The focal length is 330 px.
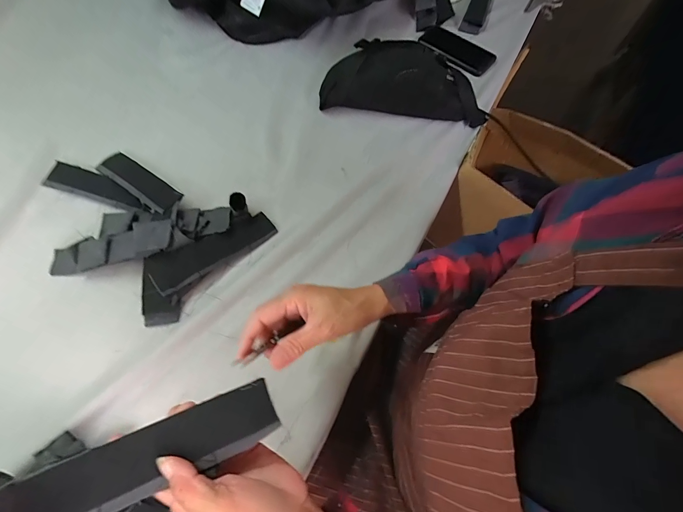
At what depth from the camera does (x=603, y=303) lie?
8.30 inches

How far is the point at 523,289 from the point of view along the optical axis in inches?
10.49

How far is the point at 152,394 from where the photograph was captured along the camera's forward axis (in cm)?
42.6

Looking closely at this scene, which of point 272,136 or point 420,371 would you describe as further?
point 272,136

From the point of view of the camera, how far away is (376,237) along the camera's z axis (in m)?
0.56

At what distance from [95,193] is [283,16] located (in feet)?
1.59

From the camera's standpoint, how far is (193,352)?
1.457 feet

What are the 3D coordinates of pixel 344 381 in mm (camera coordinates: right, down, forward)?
(4, 169, 440)

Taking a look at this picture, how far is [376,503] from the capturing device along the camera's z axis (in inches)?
17.01

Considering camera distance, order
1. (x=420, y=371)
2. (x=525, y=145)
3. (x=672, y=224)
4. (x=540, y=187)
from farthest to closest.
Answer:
(x=540, y=187), (x=525, y=145), (x=420, y=371), (x=672, y=224)

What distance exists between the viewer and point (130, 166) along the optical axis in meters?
0.54

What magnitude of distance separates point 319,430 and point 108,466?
23.3cm

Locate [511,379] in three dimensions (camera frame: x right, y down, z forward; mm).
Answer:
(117, 85, 225)

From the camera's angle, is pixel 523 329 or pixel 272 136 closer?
pixel 523 329

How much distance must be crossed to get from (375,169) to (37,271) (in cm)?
54.5

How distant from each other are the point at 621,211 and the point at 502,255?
135 mm

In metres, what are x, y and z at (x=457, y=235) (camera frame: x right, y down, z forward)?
(0.226, -0.040, 0.638)

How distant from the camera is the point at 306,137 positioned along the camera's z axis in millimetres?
568

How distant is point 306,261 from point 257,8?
523mm

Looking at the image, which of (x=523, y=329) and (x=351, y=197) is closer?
(x=523, y=329)

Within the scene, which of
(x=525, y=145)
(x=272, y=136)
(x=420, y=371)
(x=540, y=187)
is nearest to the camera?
(x=420, y=371)

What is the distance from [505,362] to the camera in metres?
0.23

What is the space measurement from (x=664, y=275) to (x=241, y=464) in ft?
1.04
